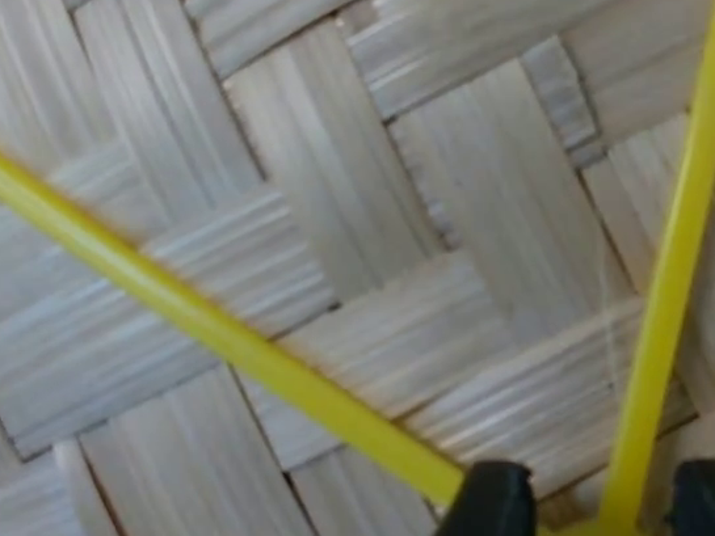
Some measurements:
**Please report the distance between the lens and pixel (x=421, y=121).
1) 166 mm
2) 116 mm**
2

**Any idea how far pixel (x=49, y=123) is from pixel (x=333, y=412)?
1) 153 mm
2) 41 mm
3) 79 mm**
2

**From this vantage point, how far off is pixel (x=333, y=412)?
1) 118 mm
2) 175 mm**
1

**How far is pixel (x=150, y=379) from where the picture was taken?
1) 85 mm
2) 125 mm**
2

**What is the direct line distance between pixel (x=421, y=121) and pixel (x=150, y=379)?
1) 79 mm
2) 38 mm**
2

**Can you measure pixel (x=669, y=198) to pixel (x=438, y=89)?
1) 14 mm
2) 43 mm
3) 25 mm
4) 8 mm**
3

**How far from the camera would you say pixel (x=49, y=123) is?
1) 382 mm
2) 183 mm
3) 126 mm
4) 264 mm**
3

